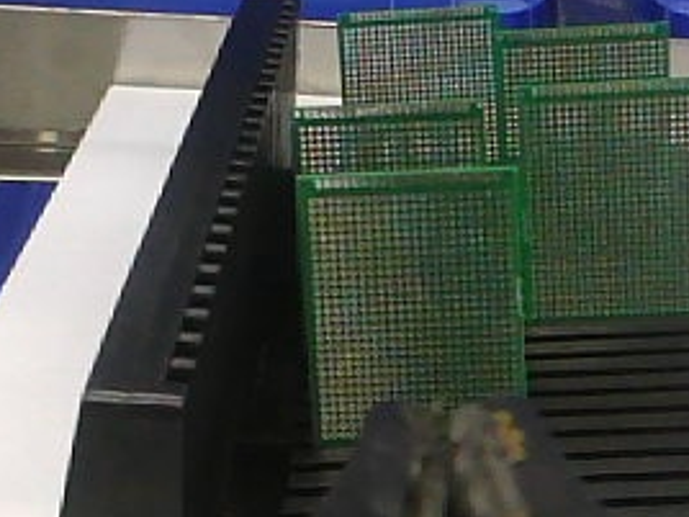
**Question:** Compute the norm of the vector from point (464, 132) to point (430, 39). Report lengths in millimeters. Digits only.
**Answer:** 91

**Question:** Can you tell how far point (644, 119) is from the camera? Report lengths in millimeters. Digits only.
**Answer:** 383

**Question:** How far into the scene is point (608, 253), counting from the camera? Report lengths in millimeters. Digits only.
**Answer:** 390

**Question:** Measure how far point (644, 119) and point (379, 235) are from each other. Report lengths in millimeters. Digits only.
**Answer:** 99

